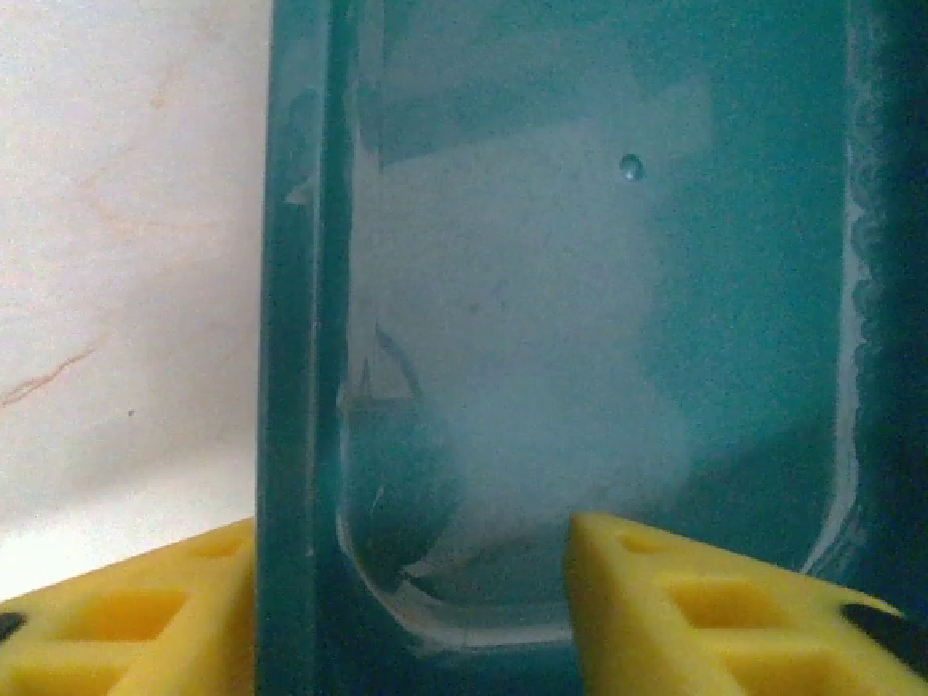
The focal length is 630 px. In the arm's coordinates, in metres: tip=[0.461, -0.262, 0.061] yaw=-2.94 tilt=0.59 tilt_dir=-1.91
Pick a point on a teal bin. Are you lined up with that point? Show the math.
Teal bin: at (597, 187)
Spot straight below the gripper: (373, 495)
Offset right in the image ≈ 0.049 m
Offset up in the image ≈ 0.065 m
Image right, in the arm's axes = (cos(yaw), sin(yaw)) = (cos(-2.94), sin(-2.94)) = (-0.980, -0.200)
Image up, in the arm's axes = (-sin(yaw), cos(yaw)) = (0.200, -0.980)
Move = offset right × image right + offset up × image up = 0.049 × (-0.980, -0.200) + 0.065 × (0.200, -0.980) = (-0.035, -0.074) m
Goal = tip + move = (0.461, -0.262) + (-0.035, -0.074) = (0.426, -0.336) m
Length of the move = √((-0.035)² + (-0.074)²) = 0.082 m
Lined up (within 0.02 m)? 0.082 ≥ 0.02, so no
